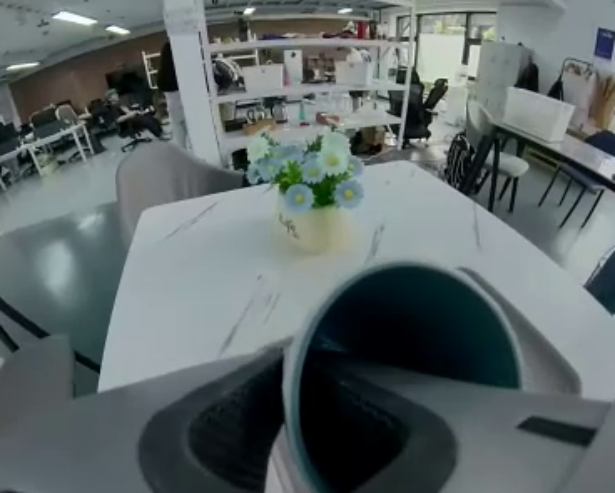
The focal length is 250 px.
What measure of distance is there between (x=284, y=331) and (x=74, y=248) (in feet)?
8.418

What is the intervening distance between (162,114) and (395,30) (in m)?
6.501

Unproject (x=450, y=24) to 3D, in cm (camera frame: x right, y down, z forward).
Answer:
(329.7, -481.4, 399.8)

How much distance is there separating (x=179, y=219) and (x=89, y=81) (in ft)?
21.317

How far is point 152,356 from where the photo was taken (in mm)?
262

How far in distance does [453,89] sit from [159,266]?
18.815ft

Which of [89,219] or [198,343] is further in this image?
[89,219]

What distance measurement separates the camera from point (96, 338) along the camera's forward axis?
119.1 centimetres

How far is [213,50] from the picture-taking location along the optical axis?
1.537 m

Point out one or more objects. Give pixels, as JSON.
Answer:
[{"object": "cup", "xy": [410, 340]}]

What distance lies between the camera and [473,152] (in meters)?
1.752

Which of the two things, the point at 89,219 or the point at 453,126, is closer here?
the point at 89,219

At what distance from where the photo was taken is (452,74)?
14.957 ft

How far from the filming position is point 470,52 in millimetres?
4025

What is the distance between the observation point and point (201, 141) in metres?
1.918

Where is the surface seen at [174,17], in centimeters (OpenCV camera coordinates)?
(-93.0, -163.7, 123.6)

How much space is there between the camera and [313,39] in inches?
66.85

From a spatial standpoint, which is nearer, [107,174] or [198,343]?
[198,343]
